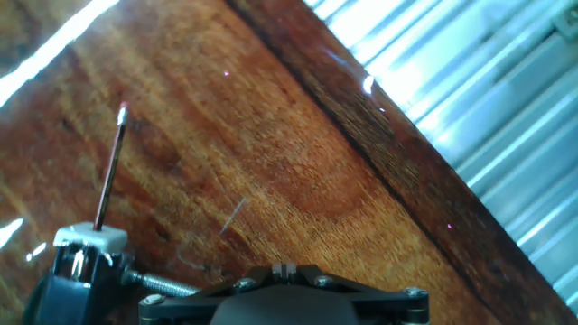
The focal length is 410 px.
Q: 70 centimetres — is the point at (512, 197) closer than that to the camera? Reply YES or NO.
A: YES
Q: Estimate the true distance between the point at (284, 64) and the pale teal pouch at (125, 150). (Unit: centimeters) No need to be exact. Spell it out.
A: no pale teal pouch in view
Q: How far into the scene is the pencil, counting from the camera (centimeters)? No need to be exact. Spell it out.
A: thirty-eight centimetres
